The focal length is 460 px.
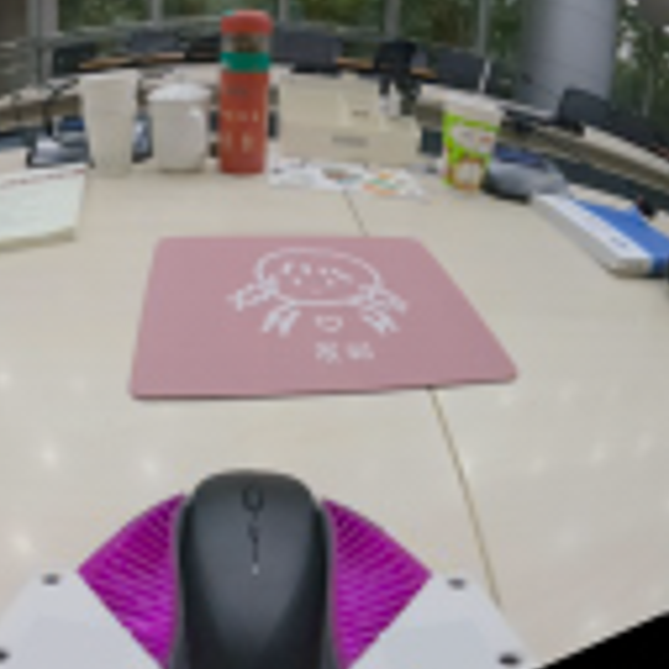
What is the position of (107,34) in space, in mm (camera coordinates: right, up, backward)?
(-2279, 3282, -3732)

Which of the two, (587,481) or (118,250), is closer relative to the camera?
(587,481)

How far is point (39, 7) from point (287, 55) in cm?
335.0

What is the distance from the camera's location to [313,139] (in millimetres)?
654

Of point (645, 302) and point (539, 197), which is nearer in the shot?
point (645, 302)

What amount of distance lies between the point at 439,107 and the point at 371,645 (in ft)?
6.24

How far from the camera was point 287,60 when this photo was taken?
2609 mm

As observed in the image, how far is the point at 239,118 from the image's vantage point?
0.53 m

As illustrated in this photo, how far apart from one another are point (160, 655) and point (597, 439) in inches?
11.57

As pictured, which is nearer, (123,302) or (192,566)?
(192,566)

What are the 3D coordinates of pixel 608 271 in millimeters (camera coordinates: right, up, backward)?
(356, 77, -508)

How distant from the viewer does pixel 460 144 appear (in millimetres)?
580

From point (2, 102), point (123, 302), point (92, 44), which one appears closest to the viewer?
point (123, 302)

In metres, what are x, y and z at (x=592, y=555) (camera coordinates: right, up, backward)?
(0.147, -0.118, -0.198)

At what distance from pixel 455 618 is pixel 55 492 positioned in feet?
0.63

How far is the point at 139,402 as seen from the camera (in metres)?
0.24

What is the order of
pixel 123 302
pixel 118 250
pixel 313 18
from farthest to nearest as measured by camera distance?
1. pixel 313 18
2. pixel 118 250
3. pixel 123 302

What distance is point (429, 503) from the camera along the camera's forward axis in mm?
221

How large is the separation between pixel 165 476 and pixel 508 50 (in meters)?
6.43

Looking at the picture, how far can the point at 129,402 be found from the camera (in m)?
0.24

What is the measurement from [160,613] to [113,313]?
0.27m

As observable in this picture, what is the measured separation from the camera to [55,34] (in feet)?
11.55

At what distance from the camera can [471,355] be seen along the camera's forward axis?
0.32 metres
